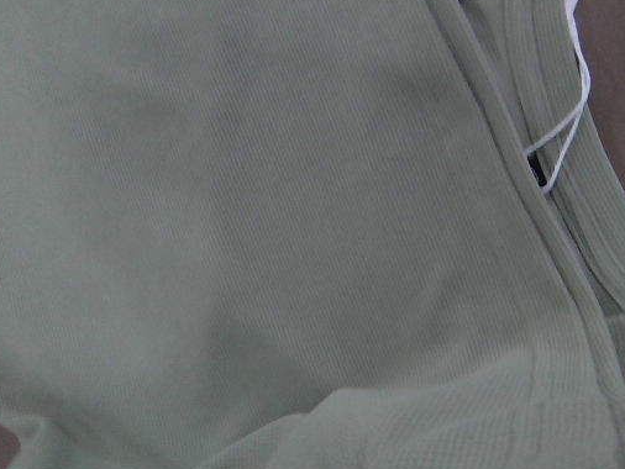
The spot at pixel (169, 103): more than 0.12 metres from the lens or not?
Yes
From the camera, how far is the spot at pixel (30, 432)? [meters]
0.328 metres
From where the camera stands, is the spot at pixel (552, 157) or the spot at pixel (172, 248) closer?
The spot at pixel (552, 157)
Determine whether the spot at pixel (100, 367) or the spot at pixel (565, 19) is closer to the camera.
The spot at pixel (565, 19)
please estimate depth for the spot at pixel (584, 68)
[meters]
0.240 metres
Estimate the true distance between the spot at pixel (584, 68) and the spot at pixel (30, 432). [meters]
0.341 metres
